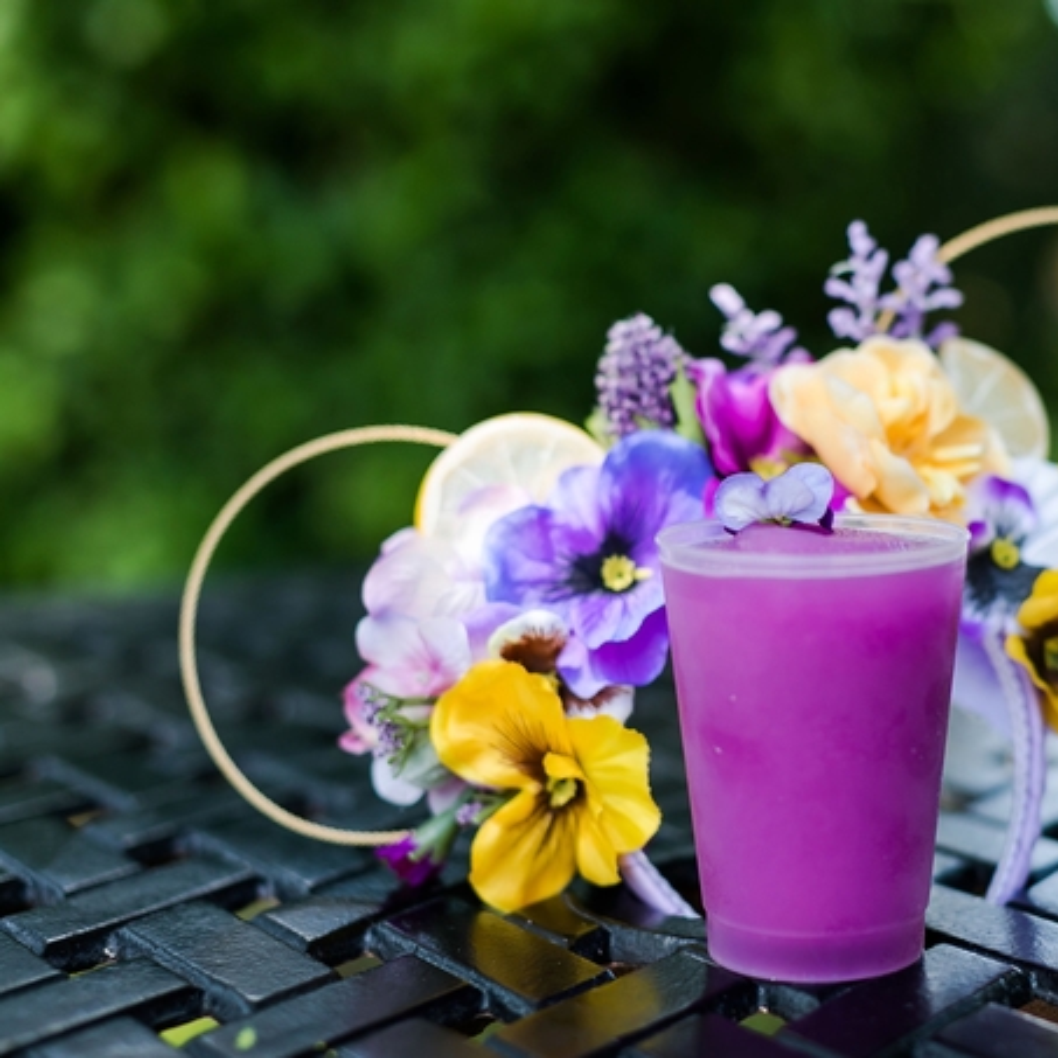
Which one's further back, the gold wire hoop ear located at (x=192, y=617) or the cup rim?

I think the gold wire hoop ear.

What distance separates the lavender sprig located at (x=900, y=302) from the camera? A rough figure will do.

The depth is 60 centimeters.

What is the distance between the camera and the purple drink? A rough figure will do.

52 centimeters.

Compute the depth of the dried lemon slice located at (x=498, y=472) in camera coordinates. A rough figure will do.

Roughly 59 centimeters from the viewpoint.

